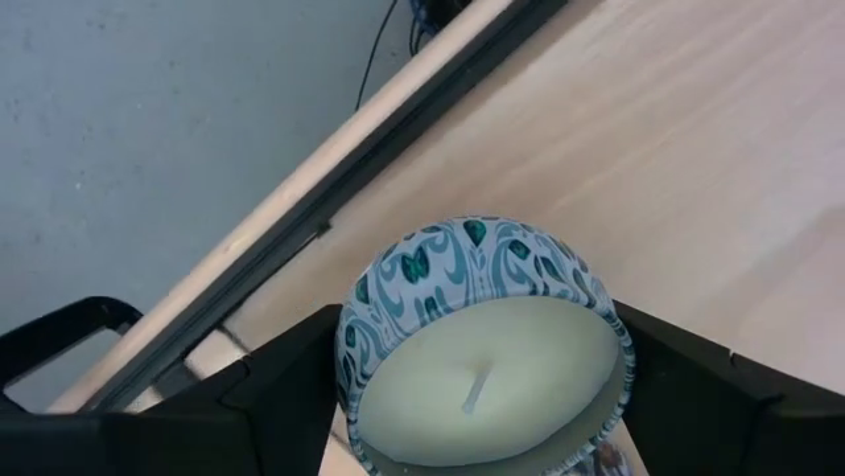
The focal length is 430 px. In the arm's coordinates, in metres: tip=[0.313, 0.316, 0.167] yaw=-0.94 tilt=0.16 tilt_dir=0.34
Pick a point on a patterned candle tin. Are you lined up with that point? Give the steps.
Patterned candle tin: at (482, 347)
Where the gripper would land: (465, 316)
Gap right in the picture: about 0.000 m
Gap up in the picture: about 0.003 m
Picture right, in the arm's axes = (cos(yaw), sin(yaw)) = (cos(-0.94), sin(-0.94)) = (0.590, -0.808)
Picture up, in the arm's axes = (-sin(yaw), cos(yaw)) = (0.808, 0.590)
Move = gap right * picture right + gap up * picture up = 0.000 * (0.590, -0.808) + 0.003 * (0.808, 0.590) = (0.002, 0.002) m
Goal = tip + move = (0.313, 0.316) + (0.002, 0.002) = (0.315, 0.318) m
Length of the move = sqrt(0.002^2 + 0.002^2) = 0.003 m
Lined up (within 0.02 m)? 0.003 < 0.02, so yes
